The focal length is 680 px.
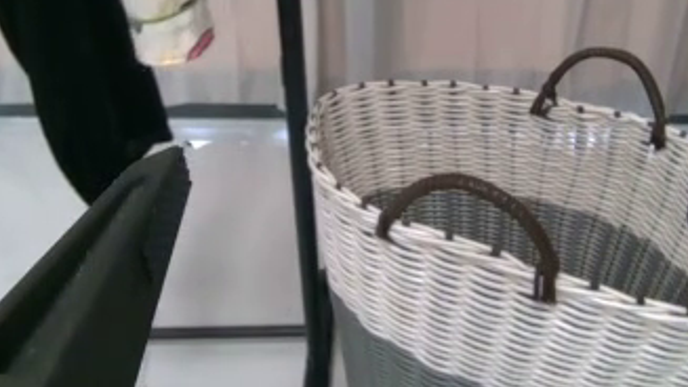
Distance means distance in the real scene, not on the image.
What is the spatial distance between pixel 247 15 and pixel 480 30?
52.7cm

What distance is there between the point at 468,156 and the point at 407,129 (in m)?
0.082

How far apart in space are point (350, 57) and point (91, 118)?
854 mm

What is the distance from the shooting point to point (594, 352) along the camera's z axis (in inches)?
20.22

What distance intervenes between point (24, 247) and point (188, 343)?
41.6 cm

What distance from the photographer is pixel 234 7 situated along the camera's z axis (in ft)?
5.017

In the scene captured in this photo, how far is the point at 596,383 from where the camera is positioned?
20.99 inches

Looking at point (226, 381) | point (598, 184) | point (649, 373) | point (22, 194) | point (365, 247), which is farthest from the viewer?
point (22, 194)

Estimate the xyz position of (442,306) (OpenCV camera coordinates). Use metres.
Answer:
(0.083, 0.093, 0.558)

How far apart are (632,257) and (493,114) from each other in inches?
9.15

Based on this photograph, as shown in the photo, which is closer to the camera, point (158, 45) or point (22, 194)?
point (158, 45)

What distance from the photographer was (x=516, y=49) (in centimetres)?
153.4

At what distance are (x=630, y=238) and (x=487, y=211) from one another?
182 millimetres

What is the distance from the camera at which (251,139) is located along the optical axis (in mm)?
1568

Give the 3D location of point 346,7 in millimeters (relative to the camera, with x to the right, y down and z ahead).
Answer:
(7, -394, 1437)

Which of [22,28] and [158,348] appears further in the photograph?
[158,348]

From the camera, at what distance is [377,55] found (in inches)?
58.91

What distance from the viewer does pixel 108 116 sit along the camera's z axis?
0.714 metres

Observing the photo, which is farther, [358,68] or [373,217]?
[358,68]

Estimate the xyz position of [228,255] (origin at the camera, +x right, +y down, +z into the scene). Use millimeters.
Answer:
(-204, 111, 1242)

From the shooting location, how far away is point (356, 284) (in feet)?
2.076

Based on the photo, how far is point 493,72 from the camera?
5.132ft

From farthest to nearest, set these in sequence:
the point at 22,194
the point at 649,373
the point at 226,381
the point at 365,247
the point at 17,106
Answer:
the point at 17,106
the point at 22,194
the point at 226,381
the point at 365,247
the point at 649,373
